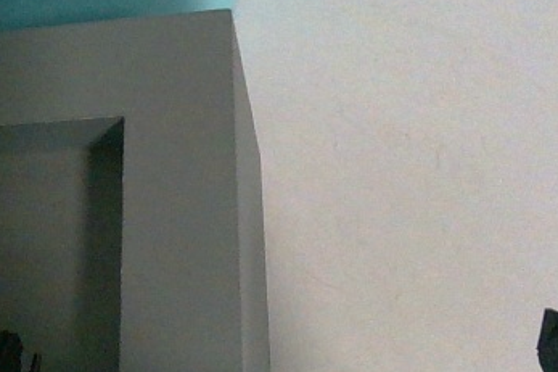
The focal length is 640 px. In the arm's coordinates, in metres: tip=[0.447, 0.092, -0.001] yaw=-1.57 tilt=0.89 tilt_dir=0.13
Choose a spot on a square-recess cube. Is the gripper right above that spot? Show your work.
Square-recess cube: at (172, 203)
Going straight down, the gripper lands at: (256, 339)
Offset right in the picture ~ -0.015 m
Offset up in the picture ~ 0.023 m
Picture right, in the arm's axes = (cos(yaw), sin(yaw)) = (cos(-1.57), sin(-1.57)) = (0.001, -1.000)
Picture up, in the arm's axes = (-sin(yaw), cos(yaw)) = (1.000, 0.001)
Move = offset right * picture right + offset up * picture up = -0.015 * (0.001, -1.000) + 0.023 * (1.000, 0.001) = (0.023, 0.015) m
Target = tip + move = (0.447, 0.092) + (0.023, 0.015) = (0.470, 0.107) m
Distance to move = sqrt(0.023**2 + 0.015**2) = 0.027 m
Lined up (within 0.02 m)? 0.027 >= 0.02, so no
